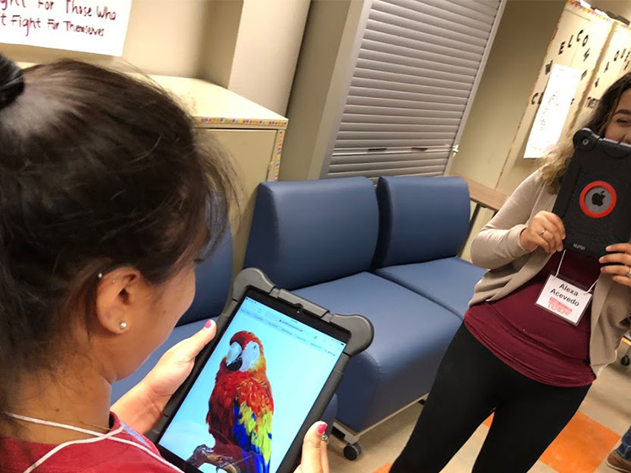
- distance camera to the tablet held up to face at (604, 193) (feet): 5.2
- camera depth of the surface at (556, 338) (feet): 5.4
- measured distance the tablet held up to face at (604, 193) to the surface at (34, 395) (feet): 3.9
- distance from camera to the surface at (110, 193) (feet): 2.7
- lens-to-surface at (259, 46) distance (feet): 8.7
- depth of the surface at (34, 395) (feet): 2.8
